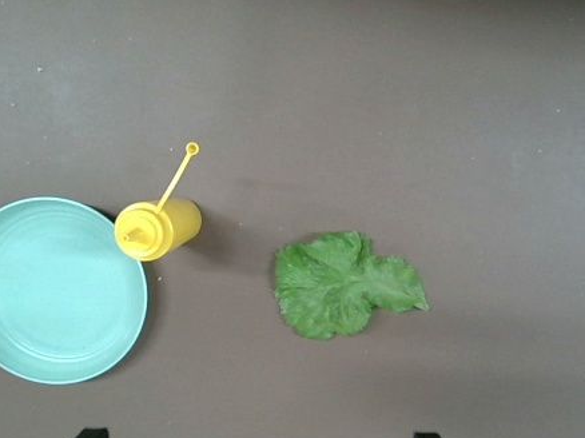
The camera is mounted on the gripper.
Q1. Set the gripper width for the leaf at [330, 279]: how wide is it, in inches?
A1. 5.7 inches.

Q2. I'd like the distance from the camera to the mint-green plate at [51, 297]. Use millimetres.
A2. 555 millimetres.

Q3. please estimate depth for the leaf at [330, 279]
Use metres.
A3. 0.554 metres.

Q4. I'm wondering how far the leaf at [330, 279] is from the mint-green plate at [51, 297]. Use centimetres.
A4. 30.1 centimetres.

